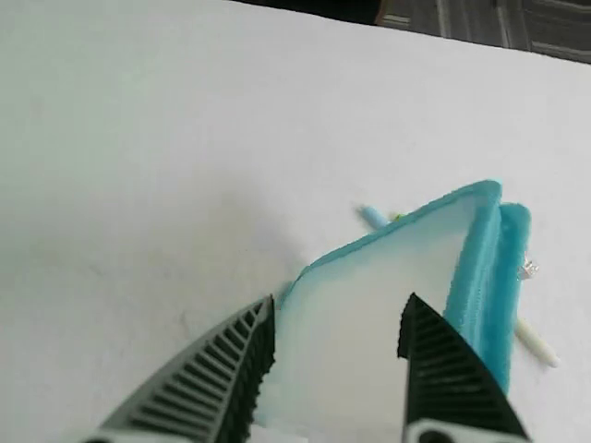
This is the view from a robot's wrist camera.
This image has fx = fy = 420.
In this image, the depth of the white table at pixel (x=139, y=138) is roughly 37.7 cm.
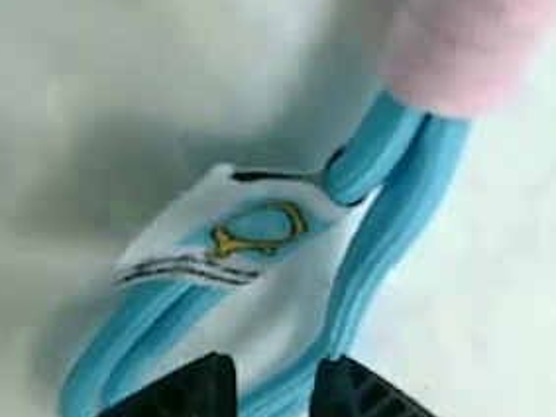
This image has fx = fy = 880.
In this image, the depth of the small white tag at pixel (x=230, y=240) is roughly 13.0 cm.
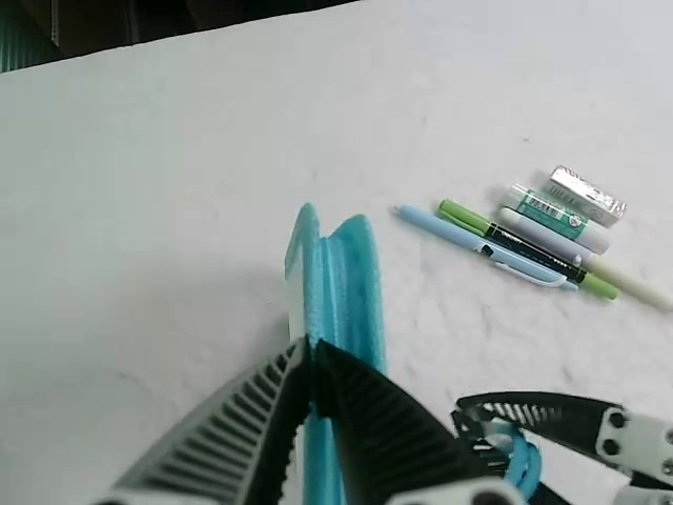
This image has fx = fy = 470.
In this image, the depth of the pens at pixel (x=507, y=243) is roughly 35.4 cm.
